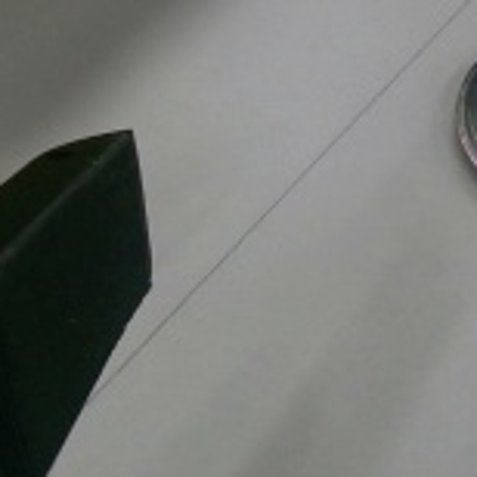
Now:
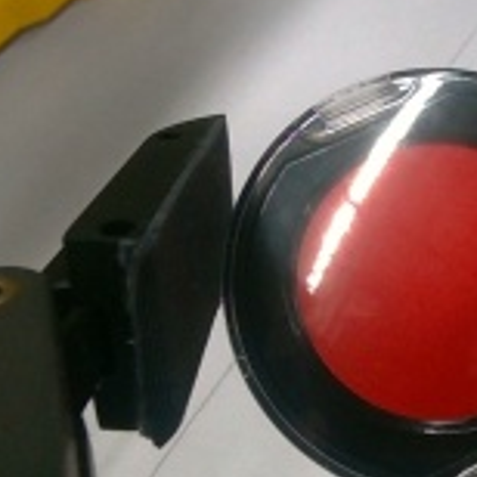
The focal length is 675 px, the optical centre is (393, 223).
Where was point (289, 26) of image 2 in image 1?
out of view
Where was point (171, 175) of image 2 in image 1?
on the gripper
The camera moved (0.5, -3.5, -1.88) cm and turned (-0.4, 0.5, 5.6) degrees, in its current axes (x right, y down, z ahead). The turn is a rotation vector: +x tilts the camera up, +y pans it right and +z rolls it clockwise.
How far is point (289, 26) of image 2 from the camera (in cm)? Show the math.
In image 1: out of view, so can't triangulate
Depth ≈ 26.1 cm
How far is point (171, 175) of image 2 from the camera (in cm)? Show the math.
In image 1: it moves with the camera, so can't triangulate
Depth ≈ 8.8 cm
